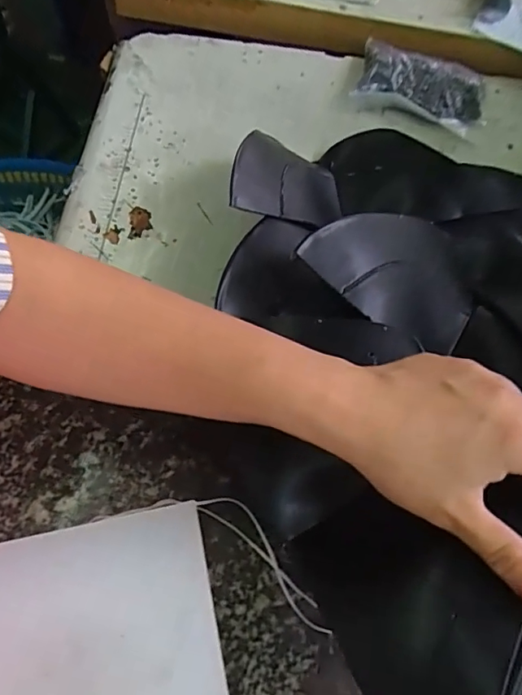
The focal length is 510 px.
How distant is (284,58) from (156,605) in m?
0.53

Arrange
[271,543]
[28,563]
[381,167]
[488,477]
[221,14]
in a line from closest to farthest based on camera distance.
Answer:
[488,477]
[28,563]
[271,543]
[381,167]
[221,14]

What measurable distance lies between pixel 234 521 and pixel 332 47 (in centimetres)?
51.6

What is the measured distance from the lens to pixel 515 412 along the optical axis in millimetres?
225

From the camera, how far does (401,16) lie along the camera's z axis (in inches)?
21.37

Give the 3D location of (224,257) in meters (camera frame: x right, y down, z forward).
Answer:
(-0.030, -0.072, 0.414)

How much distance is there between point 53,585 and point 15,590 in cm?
1.8

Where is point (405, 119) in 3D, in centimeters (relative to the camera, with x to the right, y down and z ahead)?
(13.9, -22.0, 49.7)

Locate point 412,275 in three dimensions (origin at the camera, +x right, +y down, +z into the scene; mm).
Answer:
(99, -47, 337)

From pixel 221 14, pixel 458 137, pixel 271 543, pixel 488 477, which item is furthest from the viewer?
pixel 221 14

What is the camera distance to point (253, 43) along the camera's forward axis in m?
0.55

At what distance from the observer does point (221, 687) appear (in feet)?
0.78

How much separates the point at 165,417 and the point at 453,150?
0.36m

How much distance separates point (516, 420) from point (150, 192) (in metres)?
0.35

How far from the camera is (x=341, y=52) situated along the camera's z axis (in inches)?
22.17

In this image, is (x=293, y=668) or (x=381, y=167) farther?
(x=381, y=167)

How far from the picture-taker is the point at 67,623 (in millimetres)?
244

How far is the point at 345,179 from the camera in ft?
1.46

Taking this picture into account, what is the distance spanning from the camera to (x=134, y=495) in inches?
11.87

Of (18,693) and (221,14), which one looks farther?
(221,14)

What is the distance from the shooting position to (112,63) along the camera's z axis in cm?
52.3

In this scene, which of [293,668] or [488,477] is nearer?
[488,477]

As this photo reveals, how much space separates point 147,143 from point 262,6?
22.2 cm
